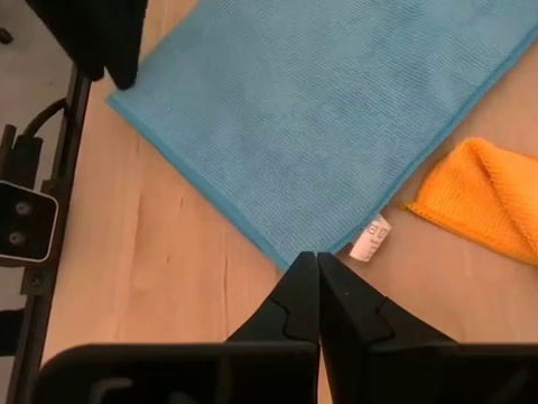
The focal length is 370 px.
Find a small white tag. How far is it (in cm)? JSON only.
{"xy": [368, 242], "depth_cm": 18.7}
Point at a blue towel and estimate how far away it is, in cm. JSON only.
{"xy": [297, 97], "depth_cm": 23.3}
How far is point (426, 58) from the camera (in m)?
0.218
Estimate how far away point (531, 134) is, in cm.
19.1
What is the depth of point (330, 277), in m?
0.087
